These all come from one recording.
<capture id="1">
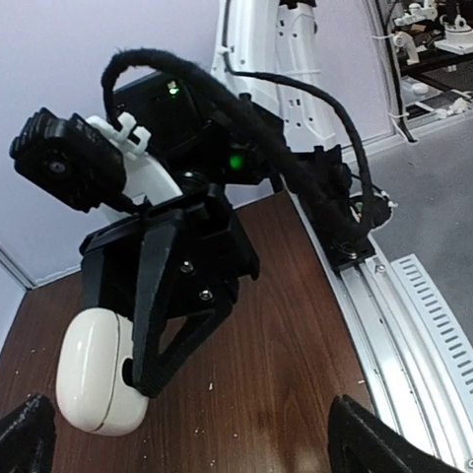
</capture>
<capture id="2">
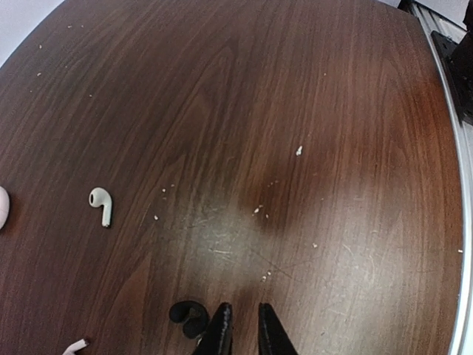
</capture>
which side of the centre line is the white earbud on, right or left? left
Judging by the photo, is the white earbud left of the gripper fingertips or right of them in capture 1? left
